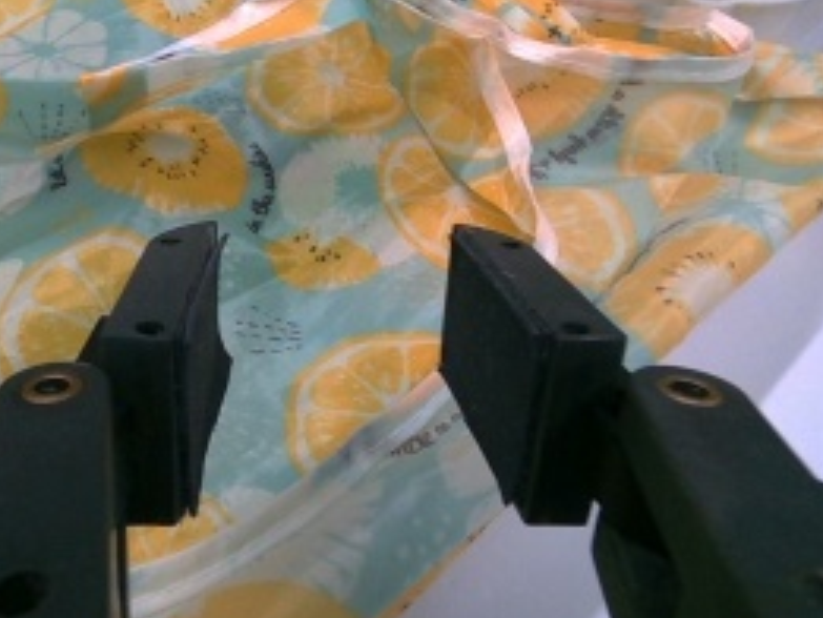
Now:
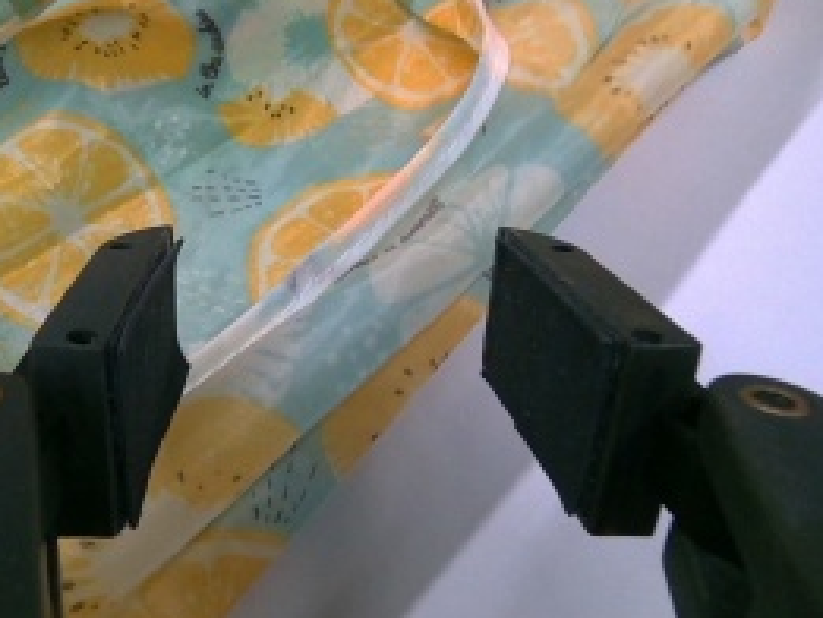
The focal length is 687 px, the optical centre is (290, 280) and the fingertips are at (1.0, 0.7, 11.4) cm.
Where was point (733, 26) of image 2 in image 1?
[770, 251]
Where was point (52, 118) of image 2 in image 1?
[111, 233]
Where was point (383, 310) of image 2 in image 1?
[452, 503]
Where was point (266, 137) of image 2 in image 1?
[310, 280]
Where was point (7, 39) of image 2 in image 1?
[73, 145]
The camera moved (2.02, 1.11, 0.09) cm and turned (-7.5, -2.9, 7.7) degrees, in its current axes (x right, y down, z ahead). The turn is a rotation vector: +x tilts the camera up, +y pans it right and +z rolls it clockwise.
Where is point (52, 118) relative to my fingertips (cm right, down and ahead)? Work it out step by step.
In image 1: (111, 233)
Lens distortion: small
Without the rotation = (111, 233) rotated by (7.5, 2.9, -7.7) degrees = (134, 165)
Disparity in x = 134 - 52 = 82 px
Pixels from centre = 134 - 290 = -156 px
Depth = (focal length * move right - pixels from centre * move ahead) / disparity = (687 * 2.02 - (-156) * 0.09) / 82 = (1387.74 - (-14.04)) / 82 = 1401.78 / 82 = 17.1 cm
Right of the camera = (x - centre x) * depth / focal length = (52 - 290) * 17.1 / 687 = -5.9 cm
Down from the camera = (y - centre y) * depth / focal length = (118 - 280) * 17.1 / 687 = -4.0 cm
Offset = (right, down, depth) - fingertips = (-5.9, -4.0, 17.1) - (1.0, 0.7, 11.4) = (-6.9, -4.7, 5.7) cm
Between the fingers? no
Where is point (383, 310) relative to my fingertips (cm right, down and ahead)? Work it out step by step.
In image 1: (452, 503)
Lens distortion: small
Without the rotation = (452, 503) rotated by (7.5, 2.9, -7.7) degrees = (506, 384)
Disparity in x = 506 - 383 = 123 px
Pixels from centre = 506 - 290 = 216 px
Depth = (focal length * move right - pixels from centre * move ahead) / disparity = (687 * 2.02 - 216 * 0.09) / 123 = (1387.74 - 19.44) / 123 = 1368.3 / 123 = 11.1 cm
Right of the camera = (x - centre x) * depth / focal length = (383 - 290) * 11.1 / 687 = 1.5 cm
Down from the camera = (y - centre y) * depth / focal length = (310 - 280) * 11.1 / 687 = 0.5 cm
Offset = (right, down, depth) - fingertips = (1.5, 0.5, 11.1) - (1.0, 0.7, 11.4) = (0.5, -0.2, -0.3) cm
Between the fingers? yes
